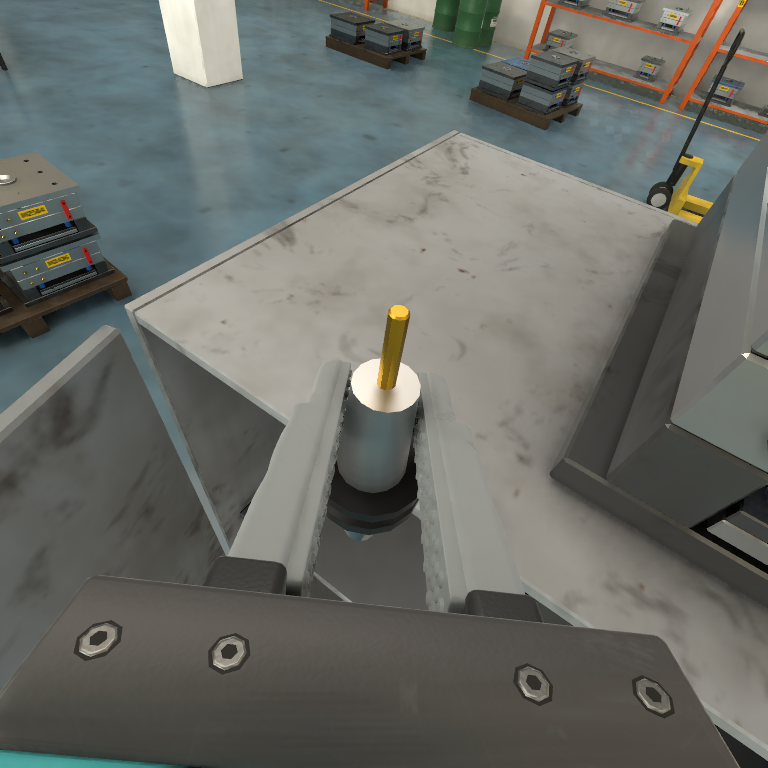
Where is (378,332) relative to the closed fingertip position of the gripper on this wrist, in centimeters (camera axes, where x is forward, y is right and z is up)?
(18.1, -0.4, 4.2)

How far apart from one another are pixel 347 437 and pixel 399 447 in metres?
0.018

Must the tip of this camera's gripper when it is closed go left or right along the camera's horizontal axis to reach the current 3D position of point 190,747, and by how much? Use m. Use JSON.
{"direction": "left", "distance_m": 0.018}

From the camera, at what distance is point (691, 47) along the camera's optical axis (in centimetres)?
541.6

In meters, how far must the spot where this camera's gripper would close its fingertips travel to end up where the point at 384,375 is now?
0.041

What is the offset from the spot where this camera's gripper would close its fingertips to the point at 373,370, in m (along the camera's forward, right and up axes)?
(-0.030, -0.003, 0.005)

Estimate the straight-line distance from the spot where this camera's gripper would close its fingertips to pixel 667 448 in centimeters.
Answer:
15.5

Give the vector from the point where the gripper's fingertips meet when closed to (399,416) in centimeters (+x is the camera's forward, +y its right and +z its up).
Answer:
(-3.7, 0.5, -0.9)

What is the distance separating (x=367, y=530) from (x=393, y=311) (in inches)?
3.75

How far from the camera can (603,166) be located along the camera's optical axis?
4.194 m

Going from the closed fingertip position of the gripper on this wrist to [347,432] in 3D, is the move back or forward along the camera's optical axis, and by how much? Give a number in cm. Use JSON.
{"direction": "back", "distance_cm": 2.2}

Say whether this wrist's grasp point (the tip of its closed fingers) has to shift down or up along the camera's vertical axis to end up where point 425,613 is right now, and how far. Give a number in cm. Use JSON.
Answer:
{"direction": "down", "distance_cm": 3.1}

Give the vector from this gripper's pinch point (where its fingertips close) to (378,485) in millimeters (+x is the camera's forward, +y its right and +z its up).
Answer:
(-9, -1, -37)

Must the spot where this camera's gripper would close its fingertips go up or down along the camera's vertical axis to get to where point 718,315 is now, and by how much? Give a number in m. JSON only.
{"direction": "up", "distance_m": 0.037}

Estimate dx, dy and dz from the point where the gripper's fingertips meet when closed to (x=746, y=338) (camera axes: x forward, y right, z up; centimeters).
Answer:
(1.2, 15.2, 2.0)

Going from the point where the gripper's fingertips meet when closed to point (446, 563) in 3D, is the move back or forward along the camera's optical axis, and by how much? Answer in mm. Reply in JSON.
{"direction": "back", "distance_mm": 86}

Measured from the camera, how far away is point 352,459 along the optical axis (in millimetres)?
152

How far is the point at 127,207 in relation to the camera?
9.052 ft

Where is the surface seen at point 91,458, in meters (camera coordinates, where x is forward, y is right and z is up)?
(0.338, -0.229, -0.058)

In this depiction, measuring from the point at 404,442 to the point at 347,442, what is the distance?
0.065 ft
